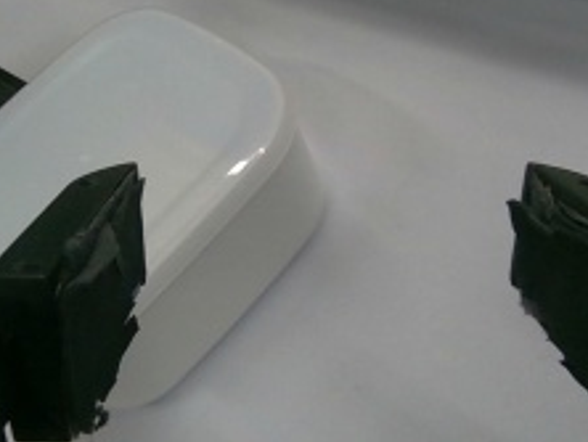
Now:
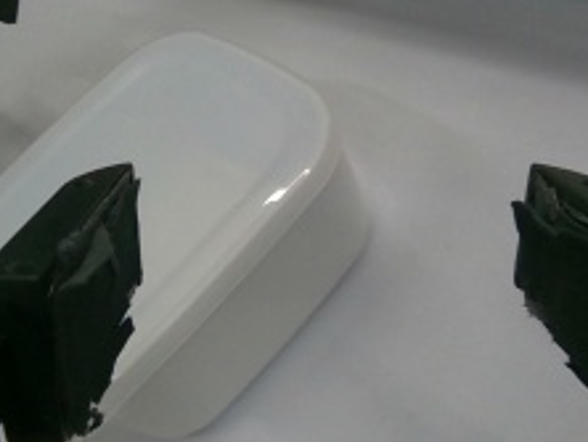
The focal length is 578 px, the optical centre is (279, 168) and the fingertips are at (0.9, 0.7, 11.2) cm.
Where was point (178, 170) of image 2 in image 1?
[134, 148]
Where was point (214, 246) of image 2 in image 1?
[169, 223]
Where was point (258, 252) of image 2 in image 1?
[212, 229]
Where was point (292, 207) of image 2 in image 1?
[246, 186]
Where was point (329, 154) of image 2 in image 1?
[284, 134]
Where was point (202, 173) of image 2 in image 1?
[159, 151]
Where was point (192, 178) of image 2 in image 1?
[148, 156]
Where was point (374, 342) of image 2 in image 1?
[330, 317]
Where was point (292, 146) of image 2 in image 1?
[248, 126]
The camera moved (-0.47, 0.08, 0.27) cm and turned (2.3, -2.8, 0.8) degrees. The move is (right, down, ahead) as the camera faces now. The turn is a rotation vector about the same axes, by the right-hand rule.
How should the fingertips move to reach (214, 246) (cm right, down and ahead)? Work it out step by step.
Match in image 1: (169, 223)
Lens distortion: small
Without the rotation = (169, 223) rotated by (-2.3, 2.8, -0.8) degrees = (199, 247)
Disparity in x = 199 - 214 = -15 px
Pixels from centre = 199 - 279 = -80 px
Depth = (focal length × move right - pixels from centre × move ahead) / disparity = (578 × (-0.47) - (-80) × 0.27) / (-15) = (-271.66 - (-21.6)) / (-15) = -250.06 / (-15) = 16.7 cm
Right of the camera = (x - centre x) × depth / focal length = (214 - 279) × 16.7 / 578 = -1.9 cm
Down from the camera = (y - centre y) × depth / focal length = (246 - 168) × 16.7 / 578 = 2.3 cm
From the fingertips = (right, down, depth) - fingertips = (-1.9, 2.3, 16.7) - (0.9, 0.7, 11.2) = (-2.8, 1.6, 5.5) cm
Between the fingers? no
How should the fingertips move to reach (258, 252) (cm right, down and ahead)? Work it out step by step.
Match in image 1: (212, 229)
Lens distortion: small
Without the rotation = (212, 229) rotated by (-2.3, 2.8, -0.8) degrees = (241, 253)
Disparity in x = 241 - 258 = -17 px
Pixels from centre = 241 - 279 = -38 px
Depth = (focal length × move right - pixels from centre × move ahead) / disparity = (578 × (-0.47) - (-38) × 0.27) / (-17) = (-271.66 - (-10.26)) / (-17) = -261.4 / (-17) = 15.4 cm
Right of the camera = (x - centre x) × depth / focal length = (258 - 279) × 15.4 / 578 = -0.6 cm
Down from the camera = (y - centre y) × depth / focal length = (252 - 168) × 15.4 / 578 = 2.2 cm
From the fingertips = (right, down, depth) - fingertips = (-0.6, 2.2, 15.4) - (0.9, 0.7, 11.2) = (-1.5, 1.5, 4.2) cm
Between the fingers? no
